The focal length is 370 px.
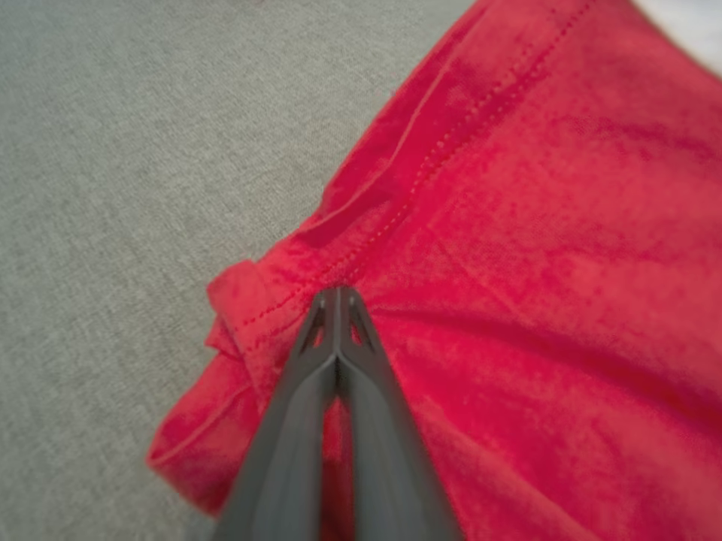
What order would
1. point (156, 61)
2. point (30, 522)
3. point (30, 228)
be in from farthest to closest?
point (156, 61) > point (30, 228) > point (30, 522)

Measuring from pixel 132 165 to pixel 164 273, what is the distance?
4.6cm

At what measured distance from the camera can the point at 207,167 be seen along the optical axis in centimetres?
12.2

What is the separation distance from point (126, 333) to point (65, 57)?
141 mm

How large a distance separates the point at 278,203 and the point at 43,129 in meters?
0.097

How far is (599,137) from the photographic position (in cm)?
14.2

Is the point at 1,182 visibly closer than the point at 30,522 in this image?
No

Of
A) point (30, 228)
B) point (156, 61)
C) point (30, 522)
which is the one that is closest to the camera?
point (30, 522)

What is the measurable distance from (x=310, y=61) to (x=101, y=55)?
0.302 feet

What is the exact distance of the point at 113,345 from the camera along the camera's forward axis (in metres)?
0.091

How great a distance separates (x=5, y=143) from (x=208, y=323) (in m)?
0.111

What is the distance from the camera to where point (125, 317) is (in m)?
0.094

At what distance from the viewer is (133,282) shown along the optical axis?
99mm

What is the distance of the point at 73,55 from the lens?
147mm

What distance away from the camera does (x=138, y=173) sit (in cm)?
11.7

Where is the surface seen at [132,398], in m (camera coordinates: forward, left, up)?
(0.086, 0.057, -0.032)

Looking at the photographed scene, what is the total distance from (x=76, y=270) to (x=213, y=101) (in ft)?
0.268

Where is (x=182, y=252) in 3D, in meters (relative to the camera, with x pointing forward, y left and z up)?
(0.105, 0.053, 0.005)

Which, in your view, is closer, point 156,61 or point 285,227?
point 285,227

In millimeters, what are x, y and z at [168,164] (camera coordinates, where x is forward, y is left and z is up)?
(121, 66, 37)

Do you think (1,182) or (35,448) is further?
(1,182)

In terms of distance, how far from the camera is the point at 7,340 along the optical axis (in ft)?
0.288

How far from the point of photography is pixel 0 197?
0.109 m
